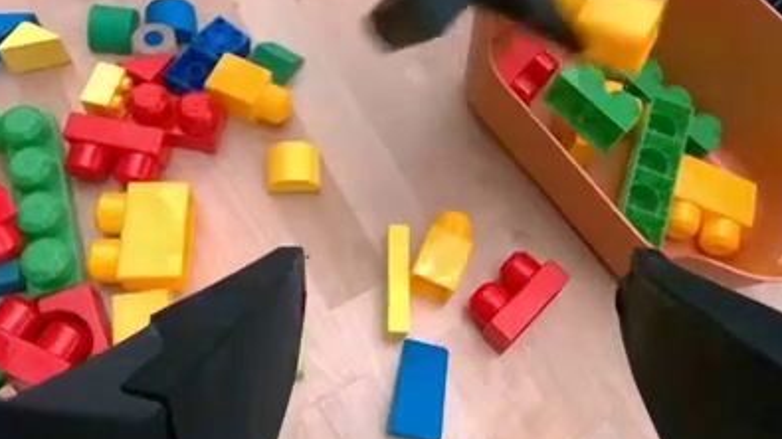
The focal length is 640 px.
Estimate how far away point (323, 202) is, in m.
0.455
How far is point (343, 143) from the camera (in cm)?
47.9
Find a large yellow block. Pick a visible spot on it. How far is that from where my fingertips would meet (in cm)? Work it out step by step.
Where the fingertips would meet: at (469, 269), depth ≈ 10.9 cm
Large yellow block: at (446, 252), depth ≈ 42.2 cm
Ahead = object depth - fingertip depth = 42.2 - 10.9 = 31.3 cm
Right of the fingertips ≈ 1.6 cm
Down from the fingertips ≈ 4.2 cm
Total distance = √(ahead² + right² + down²) = √(31.3² + 1.6² + 4.2²) = 31.6 cm
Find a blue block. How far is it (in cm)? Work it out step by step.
Location: (414, 424)
Edge pixels: (413, 438), (430, 345)
Size in pixels = √((430 - 413)² + (438 - 345)²) = 95 px
Physical size ≈ 5.6 cm
Distance = focal length · physical size / size in pixels = 640 · 5.6 / 95 = 37.7 cm
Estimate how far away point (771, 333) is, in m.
0.074
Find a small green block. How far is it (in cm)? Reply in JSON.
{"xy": [274, 56], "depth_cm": 47.9}
